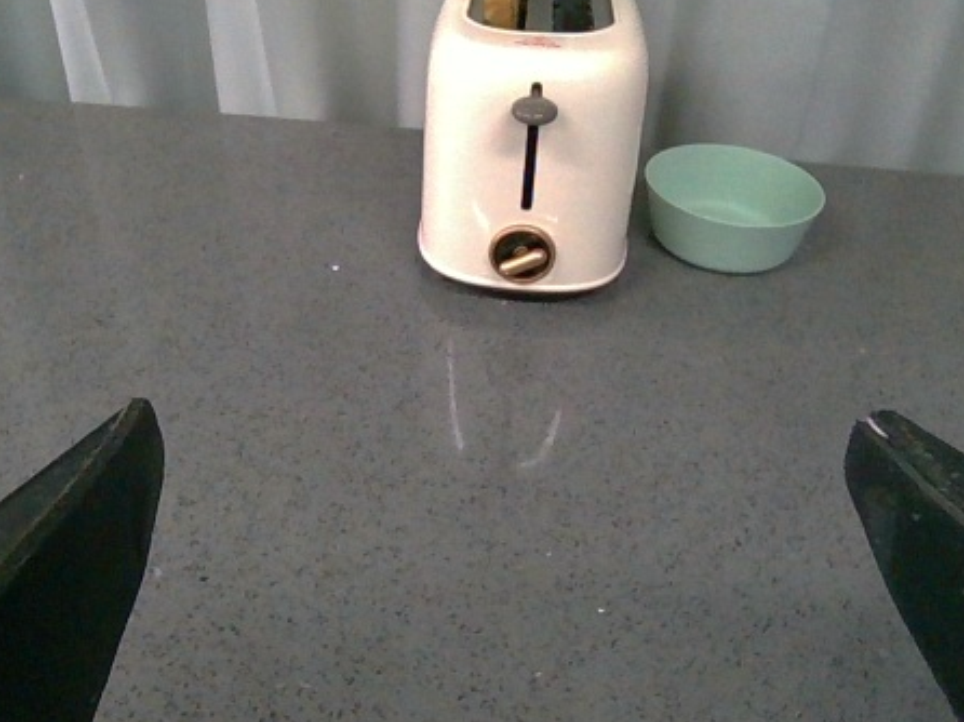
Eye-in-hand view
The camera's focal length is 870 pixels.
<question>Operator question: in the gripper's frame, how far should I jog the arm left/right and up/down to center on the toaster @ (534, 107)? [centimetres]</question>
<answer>5.2 to the right, then 9.0 down</answer>
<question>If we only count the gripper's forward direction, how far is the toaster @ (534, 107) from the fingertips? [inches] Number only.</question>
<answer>13.9</answer>
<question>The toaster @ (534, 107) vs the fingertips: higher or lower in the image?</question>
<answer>higher</answer>
